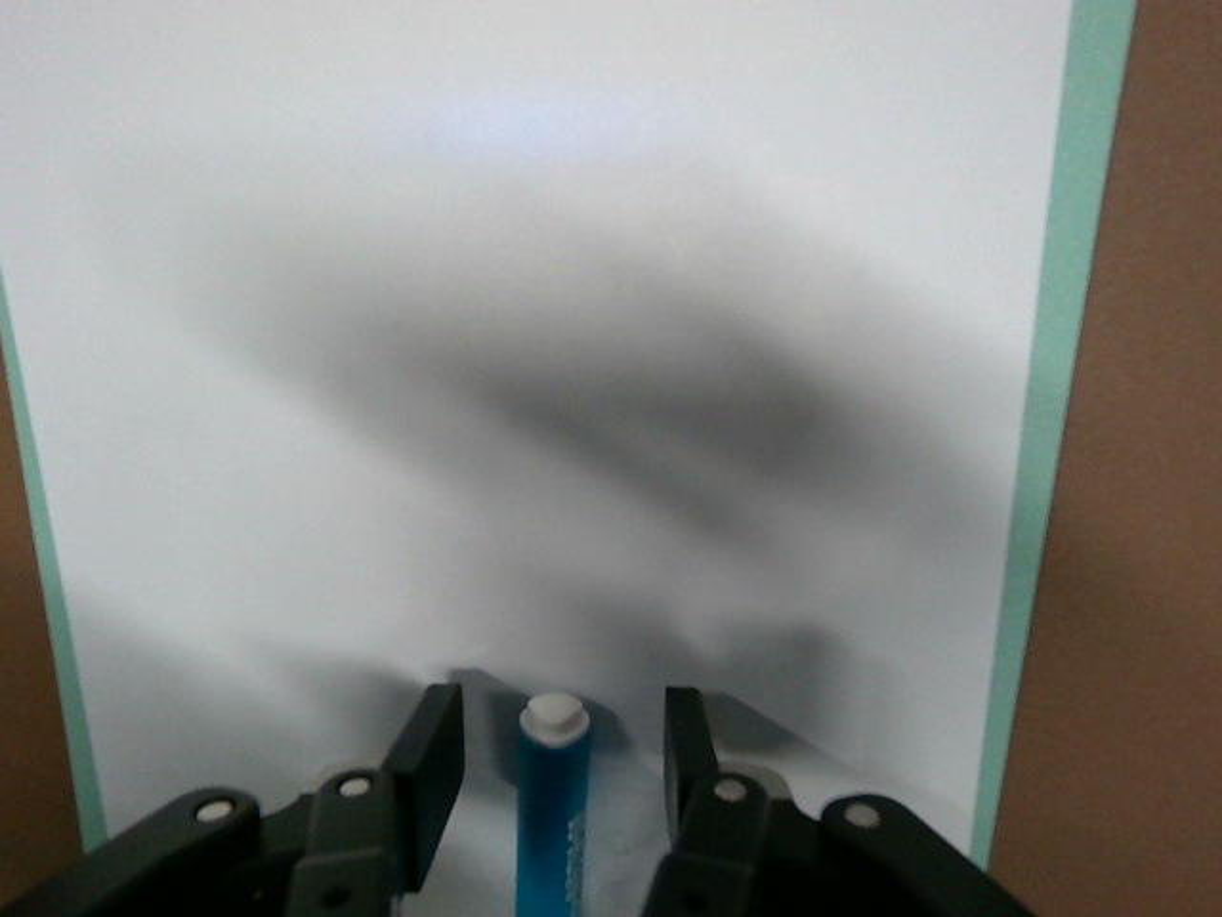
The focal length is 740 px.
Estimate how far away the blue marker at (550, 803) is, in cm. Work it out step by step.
Real span ≈ 1.5 cm
Endpoints: (517, 803), (586, 805)
Apparent span = √((586 - 517)² + (805 - 803)²) = 69 px
Depth = focal length · real span / apparent span = 740 · 1.5 / 69 = 16.1 cm
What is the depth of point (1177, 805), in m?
0.159
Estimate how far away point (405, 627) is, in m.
0.166
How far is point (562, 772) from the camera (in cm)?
15.6
